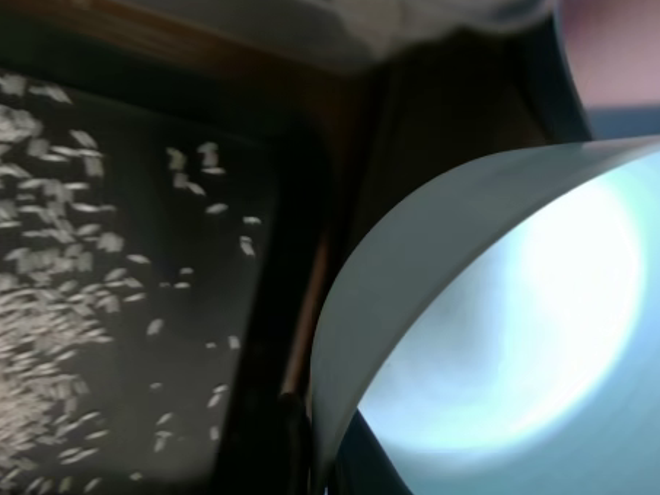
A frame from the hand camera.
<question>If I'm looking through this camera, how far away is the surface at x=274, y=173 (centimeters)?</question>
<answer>19.7</answer>
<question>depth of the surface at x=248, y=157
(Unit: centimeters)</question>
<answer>19.3</answer>
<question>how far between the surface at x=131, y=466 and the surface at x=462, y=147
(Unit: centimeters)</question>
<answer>20.1</answer>
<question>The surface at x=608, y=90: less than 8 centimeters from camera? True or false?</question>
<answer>false</answer>
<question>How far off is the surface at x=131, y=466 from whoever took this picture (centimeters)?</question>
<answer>19.1</answer>
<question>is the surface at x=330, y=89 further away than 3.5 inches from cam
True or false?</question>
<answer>true</answer>
